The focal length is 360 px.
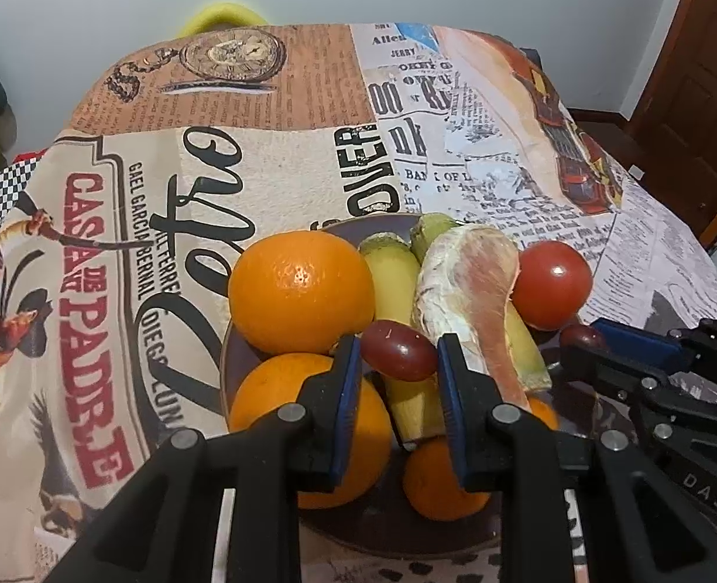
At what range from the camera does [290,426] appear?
78 mm

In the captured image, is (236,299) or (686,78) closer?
(236,299)

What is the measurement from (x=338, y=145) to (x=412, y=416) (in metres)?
0.25

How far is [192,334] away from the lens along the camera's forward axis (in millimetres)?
188

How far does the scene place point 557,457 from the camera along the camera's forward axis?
0.200 ft

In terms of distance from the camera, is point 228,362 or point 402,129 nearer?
point 228,362

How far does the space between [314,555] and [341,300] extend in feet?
0.39

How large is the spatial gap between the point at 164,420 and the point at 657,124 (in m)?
2.29

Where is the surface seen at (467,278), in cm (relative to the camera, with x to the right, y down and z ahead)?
(4.7, -0.5, 15.2)

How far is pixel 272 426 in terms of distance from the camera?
77mm

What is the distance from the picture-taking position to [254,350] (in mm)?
172

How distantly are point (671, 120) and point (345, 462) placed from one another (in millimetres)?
2207

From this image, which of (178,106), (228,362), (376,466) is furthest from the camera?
(178,106)

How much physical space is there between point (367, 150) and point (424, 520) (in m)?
0.28

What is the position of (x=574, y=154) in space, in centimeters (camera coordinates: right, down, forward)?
(22.8, -14.3, 31.1)

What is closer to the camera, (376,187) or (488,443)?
(488,443)

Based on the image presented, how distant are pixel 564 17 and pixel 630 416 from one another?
5.549ft

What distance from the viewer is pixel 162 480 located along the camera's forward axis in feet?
0.19

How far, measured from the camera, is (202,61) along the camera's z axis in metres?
0.32

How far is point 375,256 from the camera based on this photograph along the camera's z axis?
0.19 m

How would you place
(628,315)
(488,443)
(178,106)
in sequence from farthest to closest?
(178,106) > (628,315) > (488,443)

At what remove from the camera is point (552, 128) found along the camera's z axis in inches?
12.84

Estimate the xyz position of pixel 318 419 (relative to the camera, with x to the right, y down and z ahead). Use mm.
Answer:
(-10, 31, 83)
